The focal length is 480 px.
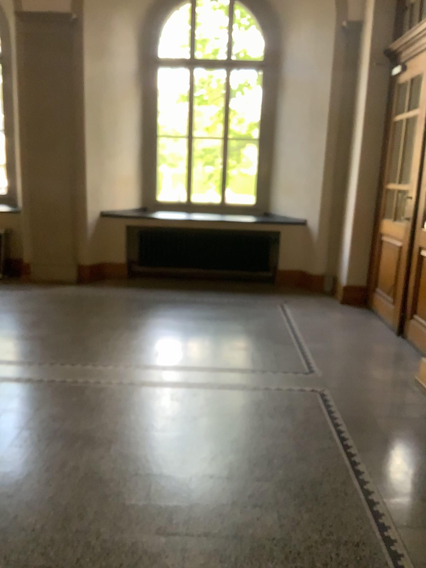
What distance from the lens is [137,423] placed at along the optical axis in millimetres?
2855

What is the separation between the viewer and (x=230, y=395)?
10.7ft

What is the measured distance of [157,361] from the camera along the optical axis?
150 inches

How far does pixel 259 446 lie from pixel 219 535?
2.36 feet

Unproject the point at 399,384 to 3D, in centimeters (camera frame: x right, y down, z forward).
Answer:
(139, 79, 356)

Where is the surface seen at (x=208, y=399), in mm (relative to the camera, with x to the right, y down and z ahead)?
(-24, 809, 3197)

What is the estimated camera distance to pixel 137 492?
224 cm

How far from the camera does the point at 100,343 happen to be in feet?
13.6

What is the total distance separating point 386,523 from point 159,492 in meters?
1.02

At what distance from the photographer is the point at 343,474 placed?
2418mm

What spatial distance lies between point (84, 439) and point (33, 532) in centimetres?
70

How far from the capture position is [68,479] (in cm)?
231

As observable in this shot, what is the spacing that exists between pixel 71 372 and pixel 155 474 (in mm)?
1427

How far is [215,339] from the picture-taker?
4.34 metres

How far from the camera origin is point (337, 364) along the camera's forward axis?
3.88 meters

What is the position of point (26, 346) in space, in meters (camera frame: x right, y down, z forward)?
(-1.57, 0.58, 4.06)

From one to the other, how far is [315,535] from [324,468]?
1.62 ft
